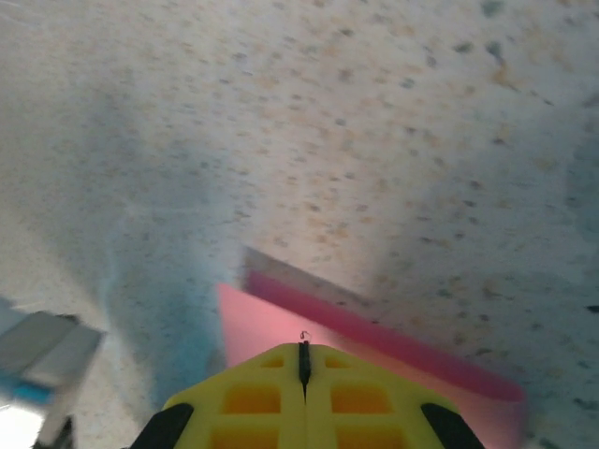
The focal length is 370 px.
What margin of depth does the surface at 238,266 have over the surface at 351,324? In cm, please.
Approximately 3.2 centimetres.
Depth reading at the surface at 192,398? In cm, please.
Approximately 6.4 centimetres.
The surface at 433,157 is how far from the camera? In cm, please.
Approximately 9.0 centimetres.
